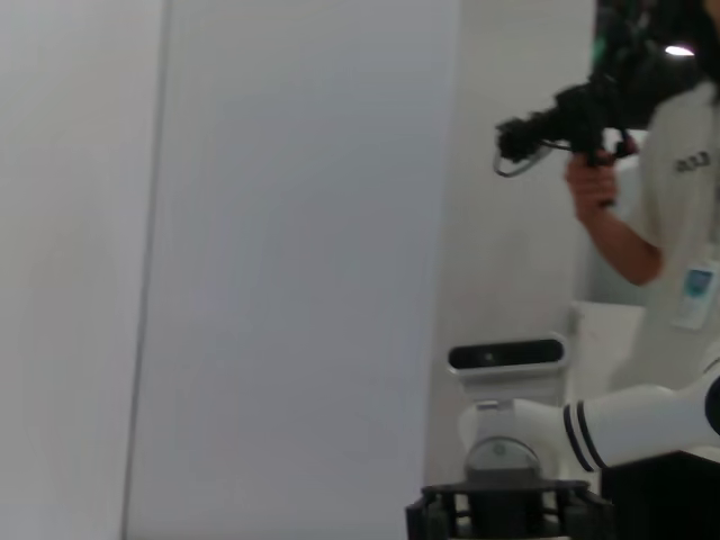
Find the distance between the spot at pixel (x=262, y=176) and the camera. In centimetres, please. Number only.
91.4

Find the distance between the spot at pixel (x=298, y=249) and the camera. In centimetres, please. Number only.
91.1

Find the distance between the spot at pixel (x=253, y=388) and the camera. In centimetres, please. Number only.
90.2

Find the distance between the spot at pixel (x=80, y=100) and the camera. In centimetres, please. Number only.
73.5

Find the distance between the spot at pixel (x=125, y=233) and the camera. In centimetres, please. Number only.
85.0

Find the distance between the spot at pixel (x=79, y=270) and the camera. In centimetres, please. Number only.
75.6

